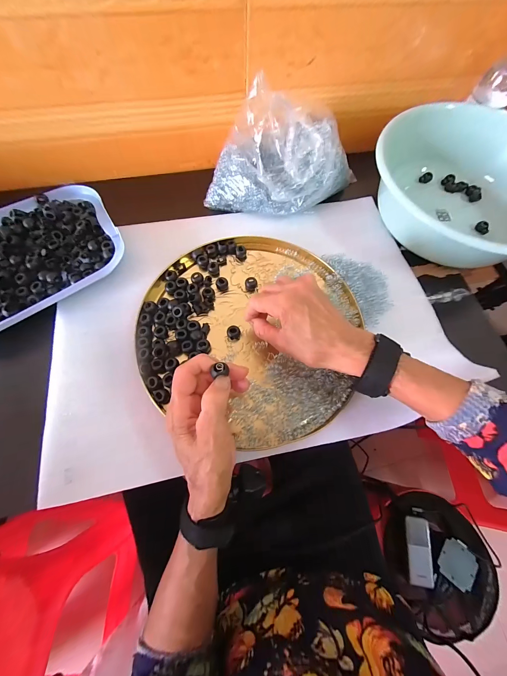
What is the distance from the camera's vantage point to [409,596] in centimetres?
50.8

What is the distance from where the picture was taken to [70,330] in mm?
332

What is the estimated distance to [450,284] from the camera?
20.35 inches

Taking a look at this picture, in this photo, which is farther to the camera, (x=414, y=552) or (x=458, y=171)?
(x=414, y=552)

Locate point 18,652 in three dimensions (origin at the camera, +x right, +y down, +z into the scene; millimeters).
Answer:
(-358, 480, 390)

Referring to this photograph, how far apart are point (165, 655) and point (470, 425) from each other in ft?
1.11

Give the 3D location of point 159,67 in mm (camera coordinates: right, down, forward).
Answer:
(-121, -349, 331)

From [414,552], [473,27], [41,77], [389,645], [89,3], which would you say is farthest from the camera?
[414,552]

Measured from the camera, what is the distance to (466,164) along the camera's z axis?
17.73 inches

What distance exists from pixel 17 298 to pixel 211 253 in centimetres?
25.5

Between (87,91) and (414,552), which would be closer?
(87,91)

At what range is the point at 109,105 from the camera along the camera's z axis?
35.3 centimetres

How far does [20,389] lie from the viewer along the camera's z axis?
0.41 meters

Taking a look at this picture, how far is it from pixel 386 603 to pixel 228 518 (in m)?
0.22

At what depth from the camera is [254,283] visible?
366 millimetres

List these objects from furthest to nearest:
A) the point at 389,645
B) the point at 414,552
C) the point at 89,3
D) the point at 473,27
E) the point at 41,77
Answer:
1. the point at 414,552
2. the point at 473,27
3. the point at 41,77
4. the point at 89,3
5. the point at 389,645

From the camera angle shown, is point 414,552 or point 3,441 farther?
point 414,552

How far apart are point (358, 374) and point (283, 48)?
1.416 feet

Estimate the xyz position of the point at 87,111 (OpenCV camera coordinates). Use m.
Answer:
(-0.230, -0.313, 0.354)

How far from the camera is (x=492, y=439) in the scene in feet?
0.67

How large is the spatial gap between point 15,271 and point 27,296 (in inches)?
1.46

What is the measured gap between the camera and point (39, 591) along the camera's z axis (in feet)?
1.42

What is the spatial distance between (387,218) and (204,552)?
1.691ft
